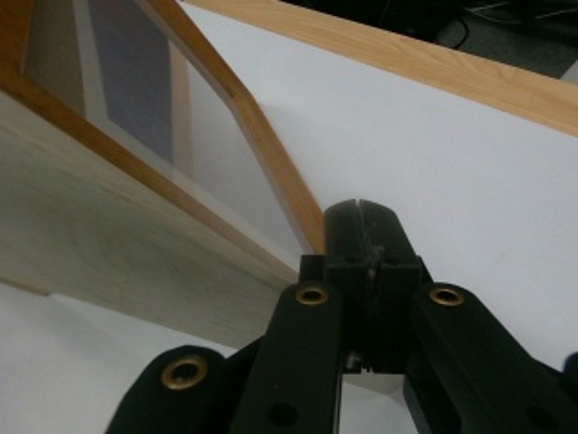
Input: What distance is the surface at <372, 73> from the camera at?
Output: 0.345 metres.
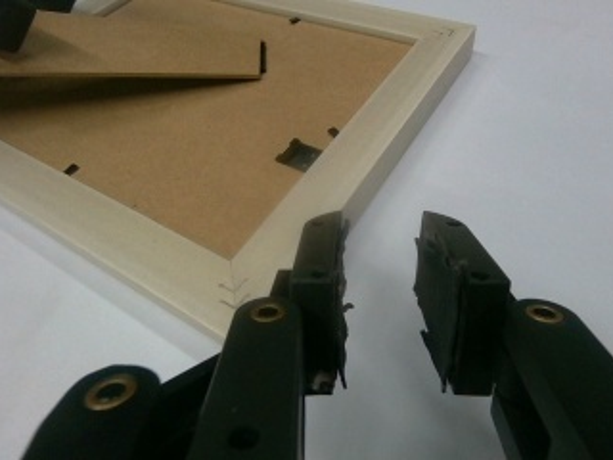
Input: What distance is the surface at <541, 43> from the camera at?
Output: 0.230 metres.
